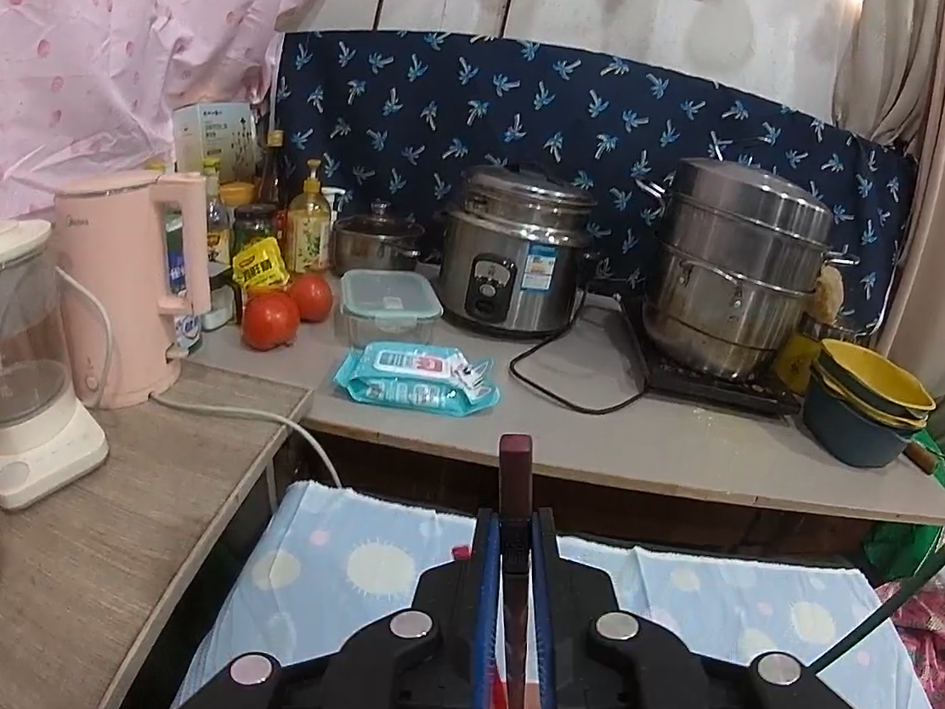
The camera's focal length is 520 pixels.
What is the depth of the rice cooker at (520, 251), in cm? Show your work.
True size ≈ 22.4 cm
Edges: (444, 241), (581, 259)
Apparent size = √((581 − 444)² + (259 − 241)²) = 138 px
Distance from the camera = focal length × true size ÷ apparent size = 520 × 22.4 ÷ 138 = 84.4 cm
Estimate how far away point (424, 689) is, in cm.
6.7
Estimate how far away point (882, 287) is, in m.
0.928
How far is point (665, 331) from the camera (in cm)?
80.6
